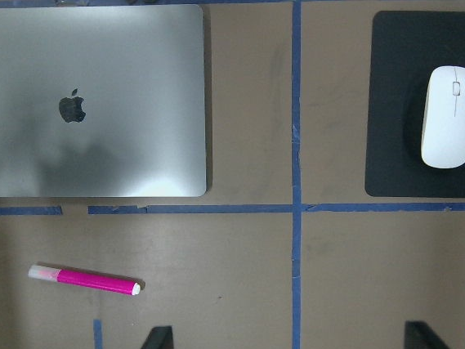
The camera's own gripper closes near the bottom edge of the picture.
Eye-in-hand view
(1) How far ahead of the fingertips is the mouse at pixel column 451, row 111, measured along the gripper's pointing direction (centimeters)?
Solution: 26.3 cm along the approach axis.
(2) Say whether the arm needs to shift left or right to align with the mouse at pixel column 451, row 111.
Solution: Right, that's it.
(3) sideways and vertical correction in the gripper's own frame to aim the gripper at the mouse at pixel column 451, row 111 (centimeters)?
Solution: Shift 19.4 cm right and 11.9 cm up.
